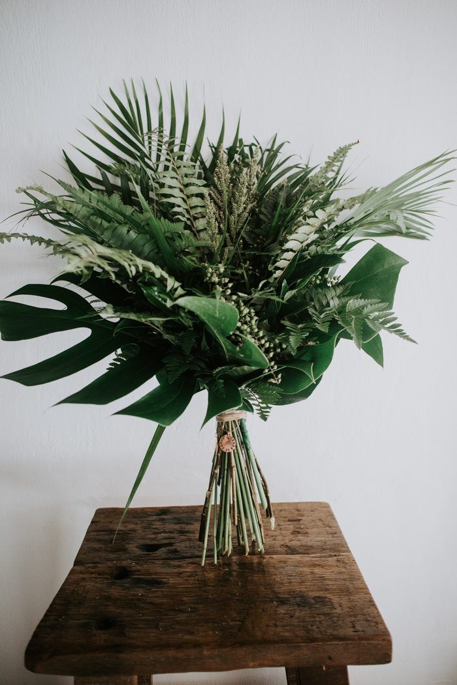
Query: How distant is the boston fern leaf near (183, 191) from the bouquet stem bundle near (234, 490)? Use inches.
Result: 14.2 inches
Query: How distant is pixel (169, 588) from pixel (165, 542)? Use inches.
Result: 3.5 inches
Query: How distant is pixel (435, 334) from pixel (249, 129)? Use inches.
Result: 17.0 inches
Query: Depth reading at the boston fern leaf near (183, 191)? Use inches.
Result: 24.5 inches
